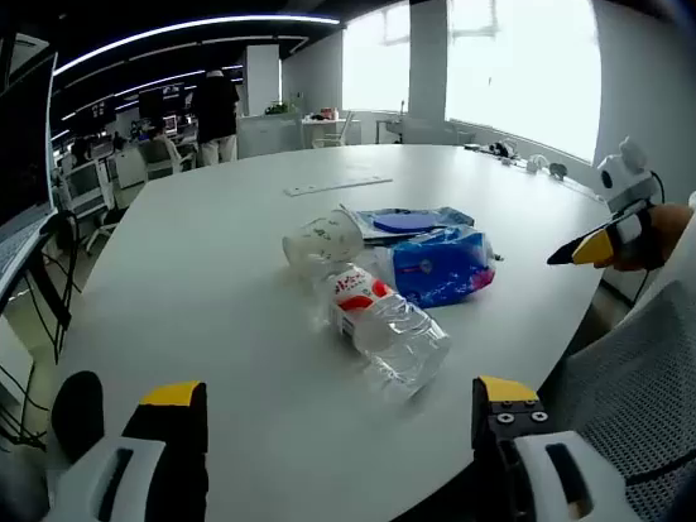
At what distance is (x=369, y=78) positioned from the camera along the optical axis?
343.2 centimetres

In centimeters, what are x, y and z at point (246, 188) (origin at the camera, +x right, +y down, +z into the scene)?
(-26.3, -19.0, 64.5)

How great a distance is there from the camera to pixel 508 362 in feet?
0.713

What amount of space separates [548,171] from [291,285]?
1.821 metres

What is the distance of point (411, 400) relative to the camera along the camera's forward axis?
19.2 cm

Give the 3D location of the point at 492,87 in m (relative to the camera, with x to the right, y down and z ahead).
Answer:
(1.472, -1.756, 1.988)

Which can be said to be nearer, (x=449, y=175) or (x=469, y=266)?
(x=469, y=266)

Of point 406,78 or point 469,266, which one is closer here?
point 469,266

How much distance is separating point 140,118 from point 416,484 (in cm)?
378.6

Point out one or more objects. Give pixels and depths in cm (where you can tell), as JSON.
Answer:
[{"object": "white table", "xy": [217, 269], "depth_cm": 34.1}, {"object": "blue tissue pack", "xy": [440, 267], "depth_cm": 30.7}, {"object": "clear water bottle", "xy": [388, 329]}, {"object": "blue disc", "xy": [408, 221], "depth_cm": 44.8}, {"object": "person", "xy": [217, 108], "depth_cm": 206.1}, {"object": "grey mesh chair", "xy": [649, 397]}]

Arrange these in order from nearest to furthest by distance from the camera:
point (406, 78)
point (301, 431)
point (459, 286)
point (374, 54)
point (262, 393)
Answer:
point (301, 431)
point (262, 393)
point (459, 286)
point (406, 78)
point (374, 54)

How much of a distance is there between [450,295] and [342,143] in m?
2.919

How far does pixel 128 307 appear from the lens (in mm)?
261

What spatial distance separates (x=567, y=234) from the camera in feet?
1.588

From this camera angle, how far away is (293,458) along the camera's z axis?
14.8cm

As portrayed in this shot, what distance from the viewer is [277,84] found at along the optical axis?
474.9 cm

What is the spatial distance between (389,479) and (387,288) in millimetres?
156

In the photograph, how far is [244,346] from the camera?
0.234 m
